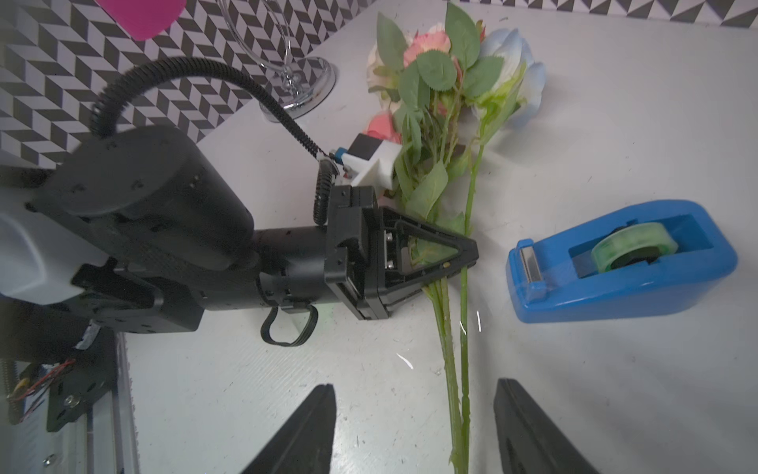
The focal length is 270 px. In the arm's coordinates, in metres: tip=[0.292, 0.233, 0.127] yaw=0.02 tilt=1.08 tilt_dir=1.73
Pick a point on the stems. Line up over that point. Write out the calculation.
Stems: pixel (464, 340)
Where the gripper would land: (435, 415)
Error right in the picture ~ 0.028 m
Error up in the picture ~ 0.044 m
Picture right, in the arm's axes = (cos(yaw), sin(yaw)) = (cos(0.02), sin(0.02)) = (1.000, 0.020)
Picture up, in the arm's axes = (-sin(yaw), cos(yaw)) = (-0.020, 1.000)
Move = error right * picture right + error up * picture up = 0.028 * (1.000, 0.020) + 0.044 * (-0.020, 1.000) = (0.027, 0.045) m
New position = tip + move = (0.292, 0.233) + (0.027, 0.045) = (0.319, 0.278) m
Distance to move = sqrt(0.027**2 + 0.045**2) = 0.052 m
Lined up before moving (within 0.02 m)? 0.052 >= 0.02, so no
